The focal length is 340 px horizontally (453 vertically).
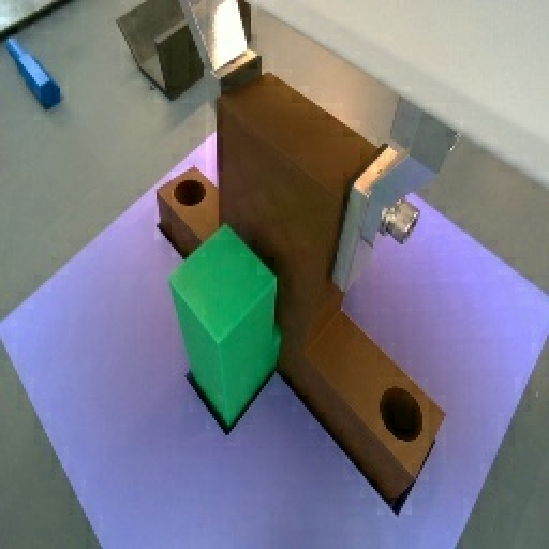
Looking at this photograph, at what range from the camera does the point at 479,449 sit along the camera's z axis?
15.9 cm

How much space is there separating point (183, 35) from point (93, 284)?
0.223 m

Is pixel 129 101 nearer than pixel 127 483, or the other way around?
pixel 127 483

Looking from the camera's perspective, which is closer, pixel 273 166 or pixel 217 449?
pixel 273 166

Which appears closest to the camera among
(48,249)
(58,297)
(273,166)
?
(273,166)

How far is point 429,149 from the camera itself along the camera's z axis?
0.093m

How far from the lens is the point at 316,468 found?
15.8 cm

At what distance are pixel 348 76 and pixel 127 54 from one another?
25.9 centimetres

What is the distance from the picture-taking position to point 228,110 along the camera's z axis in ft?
0.439

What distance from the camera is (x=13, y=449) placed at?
0.713 feet

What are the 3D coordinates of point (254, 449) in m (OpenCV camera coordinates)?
(-0.007, 0.063, 0.162)

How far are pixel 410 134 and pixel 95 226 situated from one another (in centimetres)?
27.4

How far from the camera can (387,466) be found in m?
0.151

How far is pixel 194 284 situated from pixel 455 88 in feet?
0.321

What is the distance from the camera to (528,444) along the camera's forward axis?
0.208 meters

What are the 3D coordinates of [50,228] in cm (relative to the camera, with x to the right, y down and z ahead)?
(-19.1, -3.2, 29.2)

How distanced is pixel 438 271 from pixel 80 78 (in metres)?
0.401

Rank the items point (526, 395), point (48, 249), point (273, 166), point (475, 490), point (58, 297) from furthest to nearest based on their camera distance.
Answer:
point (48, 249) > point (526, 395) > point (58, 297) > point (475, 490) > point (273, 166)

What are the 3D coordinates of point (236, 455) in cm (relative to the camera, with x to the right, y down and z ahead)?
(-1.5, 6.5, 16.1)

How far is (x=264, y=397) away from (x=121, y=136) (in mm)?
269

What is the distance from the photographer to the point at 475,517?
0.635ft

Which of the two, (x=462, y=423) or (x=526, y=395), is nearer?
(x=462, y=423)

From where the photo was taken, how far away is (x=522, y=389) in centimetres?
17.0
